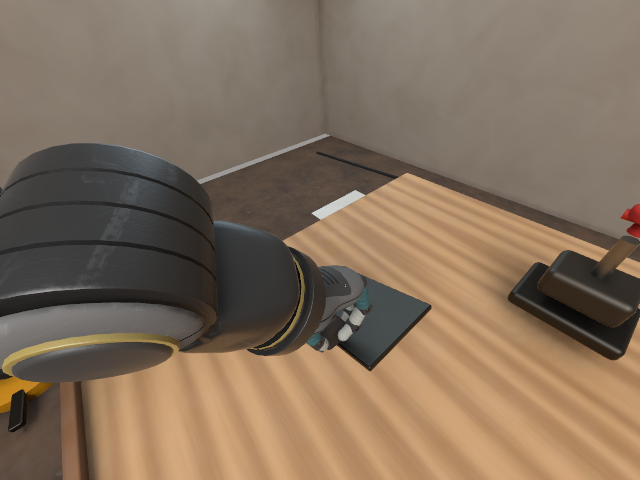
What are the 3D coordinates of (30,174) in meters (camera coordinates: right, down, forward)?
(-0.082, -0.019, 0.074)

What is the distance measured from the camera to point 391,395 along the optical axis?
359 millimetres

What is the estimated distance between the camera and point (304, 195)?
2.25 m

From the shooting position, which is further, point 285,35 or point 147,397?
point 285,35

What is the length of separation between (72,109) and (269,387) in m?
2.47

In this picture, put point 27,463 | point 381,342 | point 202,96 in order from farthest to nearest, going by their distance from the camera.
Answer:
point 202,96
point 27,463
point 381,342

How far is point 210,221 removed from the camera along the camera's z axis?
0.346 feet

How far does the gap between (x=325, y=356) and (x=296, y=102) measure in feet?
9.84

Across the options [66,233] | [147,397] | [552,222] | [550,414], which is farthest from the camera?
[552,222]

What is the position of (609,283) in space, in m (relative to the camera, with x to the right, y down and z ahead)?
(0.362, 0.054, 0.329)

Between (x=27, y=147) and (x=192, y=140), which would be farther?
(x=192, y=140)

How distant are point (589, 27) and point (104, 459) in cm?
234.0

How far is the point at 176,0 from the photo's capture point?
1.90 m

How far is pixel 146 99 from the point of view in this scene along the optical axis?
205.6 cm

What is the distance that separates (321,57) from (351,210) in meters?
2.81

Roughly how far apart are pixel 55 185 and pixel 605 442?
1.744ft

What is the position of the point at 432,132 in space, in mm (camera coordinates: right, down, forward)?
(952, -909, 2221)

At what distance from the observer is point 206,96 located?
7.559 feet

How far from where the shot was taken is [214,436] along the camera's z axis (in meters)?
0.34

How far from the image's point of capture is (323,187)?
2325mm

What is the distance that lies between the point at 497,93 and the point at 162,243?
2292 millimetres

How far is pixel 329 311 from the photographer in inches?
6.95

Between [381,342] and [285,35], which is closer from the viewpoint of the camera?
[381,342]
